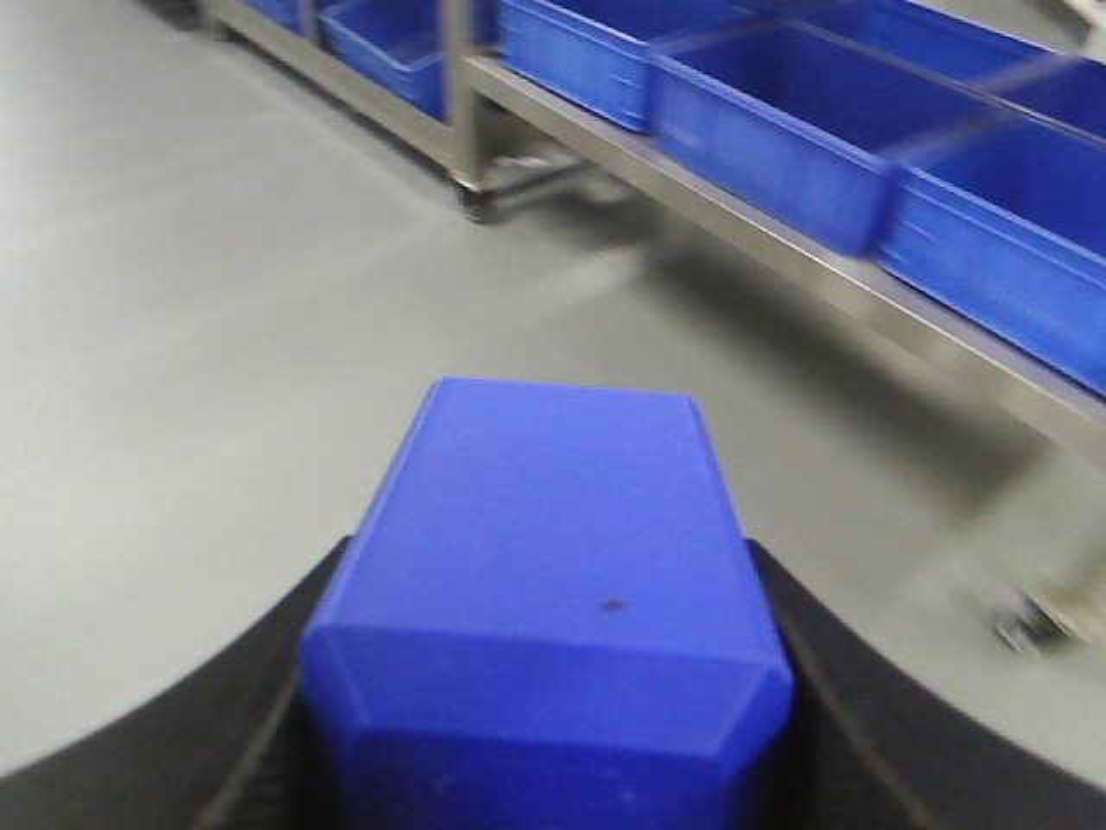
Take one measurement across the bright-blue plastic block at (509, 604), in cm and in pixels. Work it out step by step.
Actual size ≈ 4.9 cm
Endpoints: (320, 604), (766, 604)
Apparent size = 766 - 320 = 446 px
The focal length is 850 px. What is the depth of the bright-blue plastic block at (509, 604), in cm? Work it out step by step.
Distance from the camera = focal length * actual size / apparent size = 850 * 4.9 / 446 = 9.3 cm
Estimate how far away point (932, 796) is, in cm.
6.8
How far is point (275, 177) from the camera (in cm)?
212.5
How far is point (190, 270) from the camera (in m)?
1.819
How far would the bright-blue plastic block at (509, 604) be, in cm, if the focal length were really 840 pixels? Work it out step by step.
Distance from the camera = focal length * actual size / apparent size = 840 * 4.9 / 446 = 9.2 cm
